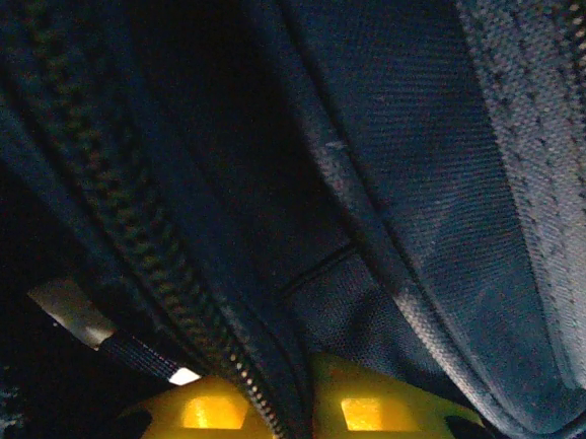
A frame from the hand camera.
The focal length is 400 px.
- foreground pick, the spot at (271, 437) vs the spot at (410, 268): the spot at (271, 437)
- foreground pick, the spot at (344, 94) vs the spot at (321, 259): the spot at (344, 94)
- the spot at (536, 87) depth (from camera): 8.2 centimeters
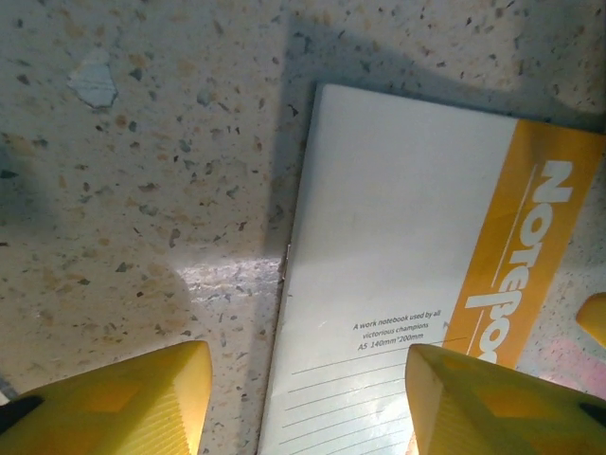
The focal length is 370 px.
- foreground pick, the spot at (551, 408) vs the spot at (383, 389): the spot at (551, 408)
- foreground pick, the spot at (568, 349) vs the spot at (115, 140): the spot at (115, 140)
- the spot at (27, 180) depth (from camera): 7.3 centimeters
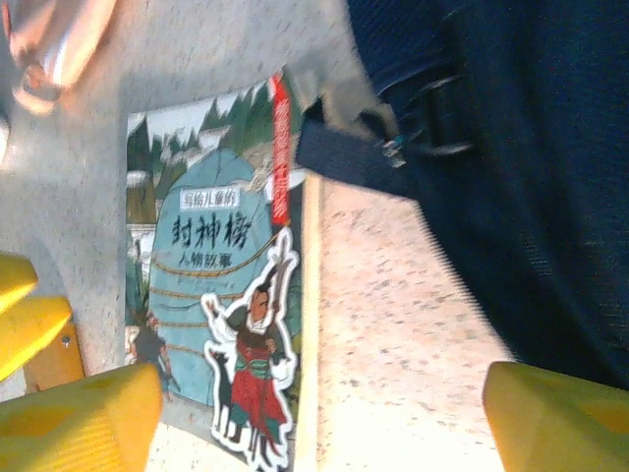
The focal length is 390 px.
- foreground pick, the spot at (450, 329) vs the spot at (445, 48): the spot at (445, 48)
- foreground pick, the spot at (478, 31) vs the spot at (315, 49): the spot at (478, 31)
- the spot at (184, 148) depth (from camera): 27.0 centimeters
